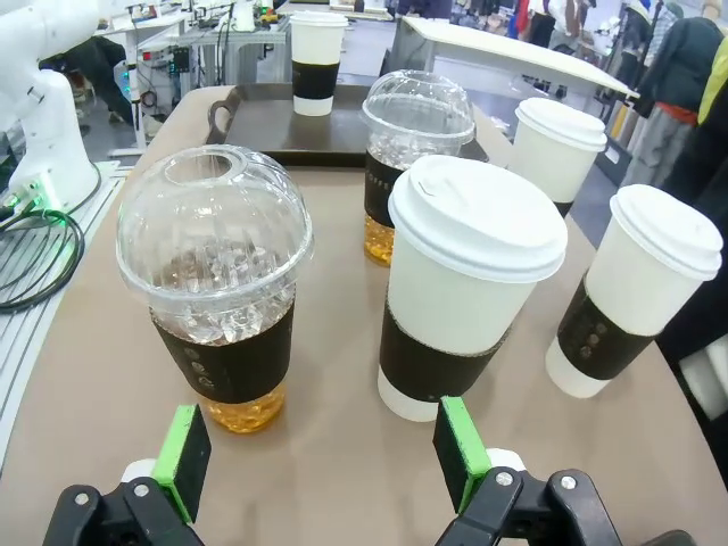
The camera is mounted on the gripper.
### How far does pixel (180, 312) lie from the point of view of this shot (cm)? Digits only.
15.0

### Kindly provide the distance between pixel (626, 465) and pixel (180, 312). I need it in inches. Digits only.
12.8

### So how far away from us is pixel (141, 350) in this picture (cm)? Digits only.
29.2

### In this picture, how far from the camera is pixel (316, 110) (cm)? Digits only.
62.7

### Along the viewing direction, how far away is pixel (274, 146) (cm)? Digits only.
54.5

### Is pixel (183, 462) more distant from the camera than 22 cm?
no

